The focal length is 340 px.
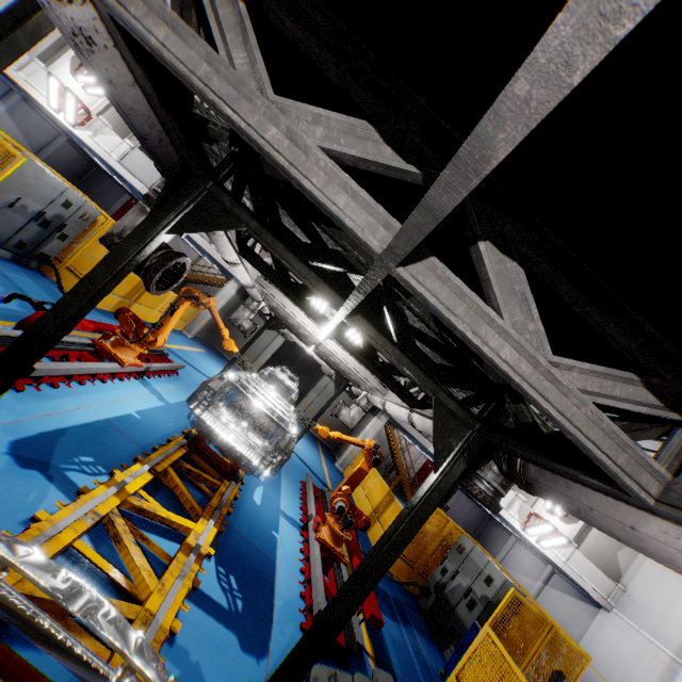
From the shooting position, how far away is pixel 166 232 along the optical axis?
11.2ft

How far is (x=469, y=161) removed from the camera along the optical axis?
897mm

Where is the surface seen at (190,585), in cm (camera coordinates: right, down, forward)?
(-159, 258, 360)

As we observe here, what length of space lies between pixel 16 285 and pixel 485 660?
445 inches

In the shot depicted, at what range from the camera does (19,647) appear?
234 cm

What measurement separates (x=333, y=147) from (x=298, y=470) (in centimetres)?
1130

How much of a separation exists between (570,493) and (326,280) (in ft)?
9.39

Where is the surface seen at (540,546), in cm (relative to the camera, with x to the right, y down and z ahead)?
(1077, 1105, 1838)

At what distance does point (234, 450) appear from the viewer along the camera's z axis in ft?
21.5

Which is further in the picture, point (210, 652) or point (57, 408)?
point (57, 408)

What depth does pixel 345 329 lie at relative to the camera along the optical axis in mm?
7445

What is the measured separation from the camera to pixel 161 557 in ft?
12.6

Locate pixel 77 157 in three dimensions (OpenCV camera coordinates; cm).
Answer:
(-2069, -1442, 2675)

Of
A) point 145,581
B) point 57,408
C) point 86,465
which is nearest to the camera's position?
point 145,581

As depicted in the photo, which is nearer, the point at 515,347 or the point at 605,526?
the point at 515,347

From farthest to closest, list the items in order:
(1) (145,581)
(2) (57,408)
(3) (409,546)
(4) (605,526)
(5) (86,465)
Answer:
(3) (409,546)
(2) (57,408)
(5) (86,465)
(1) (145,581)
(4) (605,526)

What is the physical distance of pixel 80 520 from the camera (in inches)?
128

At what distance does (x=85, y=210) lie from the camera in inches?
348

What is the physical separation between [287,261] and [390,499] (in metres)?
10.5

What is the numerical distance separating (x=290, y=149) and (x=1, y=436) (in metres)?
4.40

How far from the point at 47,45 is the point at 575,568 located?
42758 mm

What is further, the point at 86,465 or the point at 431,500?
the point at 86,465

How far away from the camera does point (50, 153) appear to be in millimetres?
24703
